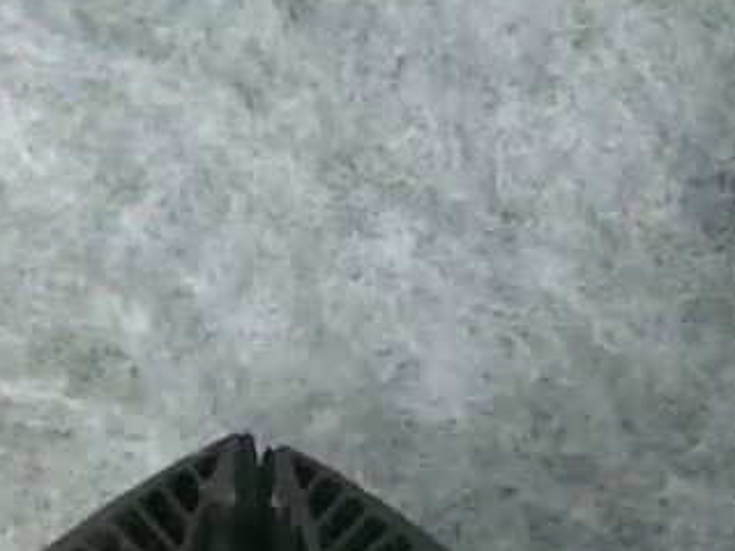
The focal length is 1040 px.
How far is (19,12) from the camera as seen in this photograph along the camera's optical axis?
137 millimetres

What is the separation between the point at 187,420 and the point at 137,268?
21 millimetres

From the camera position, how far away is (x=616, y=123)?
0.144m

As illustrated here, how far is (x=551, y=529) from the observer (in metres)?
0.138

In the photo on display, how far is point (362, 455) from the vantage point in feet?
0.449

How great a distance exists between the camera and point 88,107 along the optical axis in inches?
5.39

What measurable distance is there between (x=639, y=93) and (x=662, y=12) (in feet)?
0.038

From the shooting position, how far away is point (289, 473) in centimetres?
11.9

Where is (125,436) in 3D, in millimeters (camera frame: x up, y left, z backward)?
(-21, 31, -134)

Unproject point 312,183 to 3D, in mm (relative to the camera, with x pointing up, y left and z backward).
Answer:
(12, 7, -139)

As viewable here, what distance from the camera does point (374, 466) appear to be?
13.7cm

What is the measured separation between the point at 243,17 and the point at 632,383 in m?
0.071

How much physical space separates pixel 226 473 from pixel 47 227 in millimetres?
43

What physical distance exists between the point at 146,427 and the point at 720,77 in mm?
90

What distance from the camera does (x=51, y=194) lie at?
0.136 meters

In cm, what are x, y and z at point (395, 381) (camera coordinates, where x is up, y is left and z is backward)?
(-1.4, -0.4, -13.8)

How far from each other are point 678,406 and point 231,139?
0.069 meters

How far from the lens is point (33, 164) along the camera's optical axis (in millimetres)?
136
